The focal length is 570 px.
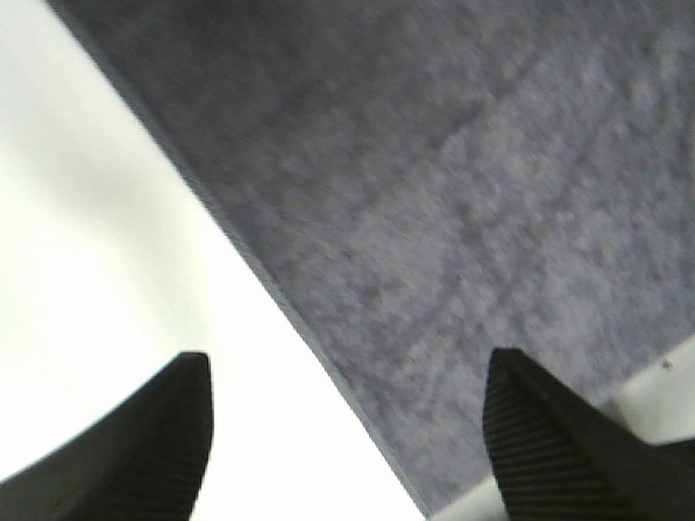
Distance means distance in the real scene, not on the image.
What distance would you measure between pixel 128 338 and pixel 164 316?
0.69 inches

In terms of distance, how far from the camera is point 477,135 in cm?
26.2

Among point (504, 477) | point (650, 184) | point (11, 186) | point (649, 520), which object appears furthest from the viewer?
point (650, 184)

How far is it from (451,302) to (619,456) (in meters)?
0.21

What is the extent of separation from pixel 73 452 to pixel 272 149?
17.7 cm

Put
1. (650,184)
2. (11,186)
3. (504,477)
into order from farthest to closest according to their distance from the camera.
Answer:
(650,184) → (11,186) → (504,477)

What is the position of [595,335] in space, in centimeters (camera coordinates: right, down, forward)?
(13.4, 4.0, 31.4)

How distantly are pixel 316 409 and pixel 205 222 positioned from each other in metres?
0.11

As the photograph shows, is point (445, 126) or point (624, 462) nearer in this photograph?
point (624, 462)

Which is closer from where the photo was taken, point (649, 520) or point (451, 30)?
point (649, 520)

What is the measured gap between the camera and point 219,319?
0.846 ft

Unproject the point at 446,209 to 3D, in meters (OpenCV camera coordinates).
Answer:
(0.047, -0.024, 0.269)

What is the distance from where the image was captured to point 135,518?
0.08 metres

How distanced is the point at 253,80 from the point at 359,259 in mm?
92

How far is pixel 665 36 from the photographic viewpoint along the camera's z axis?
271mm

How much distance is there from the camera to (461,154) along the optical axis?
263mm

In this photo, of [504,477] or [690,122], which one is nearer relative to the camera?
[504,477]

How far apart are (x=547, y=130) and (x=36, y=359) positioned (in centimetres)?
24.8

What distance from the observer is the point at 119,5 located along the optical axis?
21.1cm

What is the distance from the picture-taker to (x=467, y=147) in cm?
26.2

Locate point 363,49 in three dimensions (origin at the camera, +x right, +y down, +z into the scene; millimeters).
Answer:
(7, -88, 237)

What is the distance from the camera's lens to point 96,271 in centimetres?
23.9

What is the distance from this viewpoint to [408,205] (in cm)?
26.4
